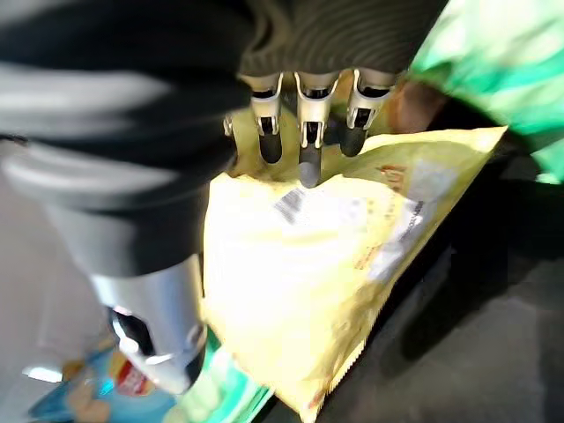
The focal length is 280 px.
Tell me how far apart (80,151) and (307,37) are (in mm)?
57

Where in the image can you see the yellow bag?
[308,264]

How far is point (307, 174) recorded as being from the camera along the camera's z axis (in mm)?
180

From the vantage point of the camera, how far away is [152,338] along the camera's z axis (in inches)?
2.74

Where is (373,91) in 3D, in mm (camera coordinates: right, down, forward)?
(47, -60, 125)

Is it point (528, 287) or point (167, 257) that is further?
point (528, 287)

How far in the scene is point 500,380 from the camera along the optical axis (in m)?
0.14

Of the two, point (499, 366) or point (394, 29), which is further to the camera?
point (499, 366)

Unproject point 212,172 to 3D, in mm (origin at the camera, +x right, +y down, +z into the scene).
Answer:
(-12, -11, 58)

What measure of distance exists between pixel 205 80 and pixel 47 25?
22mm

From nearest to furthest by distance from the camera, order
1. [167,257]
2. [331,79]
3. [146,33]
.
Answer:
[146,33]
[167,257]
[331,79]

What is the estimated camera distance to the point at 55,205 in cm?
4.9

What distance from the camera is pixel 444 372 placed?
0.17m

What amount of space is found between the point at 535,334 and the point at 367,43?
164 mm

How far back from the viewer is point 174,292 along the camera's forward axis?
65 mm

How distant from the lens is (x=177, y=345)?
74mm

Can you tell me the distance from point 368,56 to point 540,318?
0.16 m

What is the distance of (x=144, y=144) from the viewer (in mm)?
47
